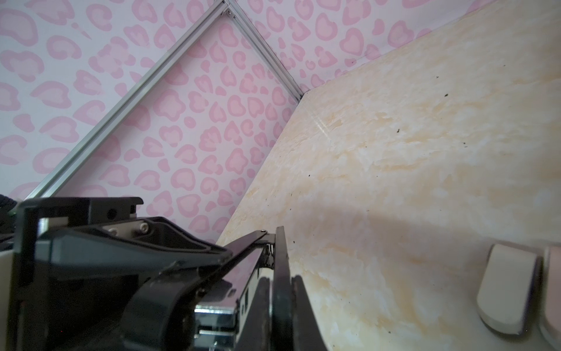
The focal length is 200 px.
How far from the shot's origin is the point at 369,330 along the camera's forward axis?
215 millimetres

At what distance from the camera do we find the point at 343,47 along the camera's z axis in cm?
60.3

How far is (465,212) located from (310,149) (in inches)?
13.40

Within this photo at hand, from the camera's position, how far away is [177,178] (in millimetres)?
615

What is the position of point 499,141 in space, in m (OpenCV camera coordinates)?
(0.258, -0.038, 0.229)

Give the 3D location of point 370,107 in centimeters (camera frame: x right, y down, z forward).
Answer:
(20.3, -14.1, 43.6)

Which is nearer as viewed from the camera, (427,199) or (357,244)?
(427,199)

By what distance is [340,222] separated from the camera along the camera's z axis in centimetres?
32.1

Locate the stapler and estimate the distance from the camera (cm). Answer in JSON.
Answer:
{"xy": [279, 258], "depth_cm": 10.2}

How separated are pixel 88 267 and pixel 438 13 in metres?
0.675

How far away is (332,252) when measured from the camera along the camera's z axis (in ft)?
0.984

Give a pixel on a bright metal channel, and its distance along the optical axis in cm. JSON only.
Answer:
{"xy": [215, 305], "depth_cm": 8.1}

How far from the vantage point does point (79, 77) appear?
48.6 centimetres

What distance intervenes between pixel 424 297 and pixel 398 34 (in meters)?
0.567

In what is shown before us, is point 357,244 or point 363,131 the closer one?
point 357,244

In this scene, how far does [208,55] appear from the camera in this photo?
25.79 inches

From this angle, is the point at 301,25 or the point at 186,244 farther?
the point at 301,25

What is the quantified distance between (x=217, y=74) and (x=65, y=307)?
0.702 m

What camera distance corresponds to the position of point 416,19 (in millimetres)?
460
